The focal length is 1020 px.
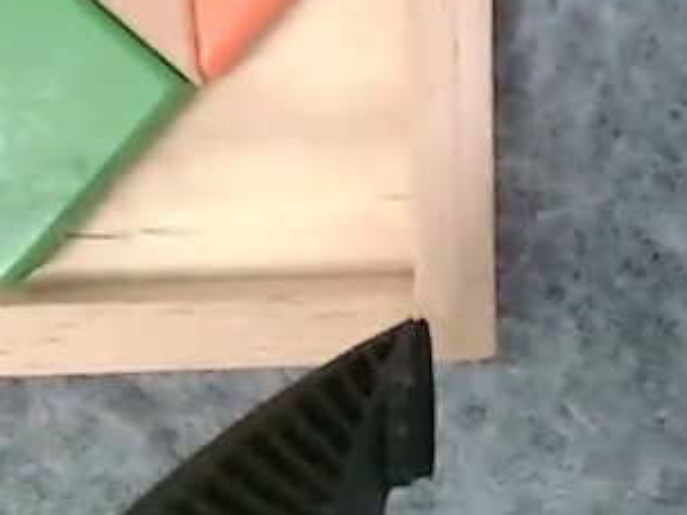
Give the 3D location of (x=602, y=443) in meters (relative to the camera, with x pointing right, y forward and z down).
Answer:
(0.038, 0.150, 0.027)

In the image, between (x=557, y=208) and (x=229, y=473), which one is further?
(x=557, y=208)

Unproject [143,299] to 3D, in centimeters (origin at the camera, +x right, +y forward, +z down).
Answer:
(-2.6, 14.3, 0.5)

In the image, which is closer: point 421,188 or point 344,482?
point 344,482

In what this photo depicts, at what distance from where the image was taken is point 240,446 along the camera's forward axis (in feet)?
0.341

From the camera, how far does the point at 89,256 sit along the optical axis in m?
0.146

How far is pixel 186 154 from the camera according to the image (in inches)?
5.53

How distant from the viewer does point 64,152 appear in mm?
136

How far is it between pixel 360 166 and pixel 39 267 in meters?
0.046

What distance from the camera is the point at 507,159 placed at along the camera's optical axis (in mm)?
139

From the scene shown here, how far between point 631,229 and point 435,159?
0.031m

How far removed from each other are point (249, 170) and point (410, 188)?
2.2 centimetres

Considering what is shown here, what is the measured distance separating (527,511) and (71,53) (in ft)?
0.298

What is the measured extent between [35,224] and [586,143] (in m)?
0.073

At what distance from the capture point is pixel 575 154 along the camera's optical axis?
13.8 cm

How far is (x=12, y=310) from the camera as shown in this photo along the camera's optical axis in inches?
5.66

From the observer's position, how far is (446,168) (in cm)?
13.2

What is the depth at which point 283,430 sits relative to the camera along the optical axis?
0.107 metres

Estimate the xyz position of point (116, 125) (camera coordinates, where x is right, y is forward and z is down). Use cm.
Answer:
(-2.9, 13.5, -1.7)

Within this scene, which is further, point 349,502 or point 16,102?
point 16,102

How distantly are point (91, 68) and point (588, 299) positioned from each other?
73 millimetres
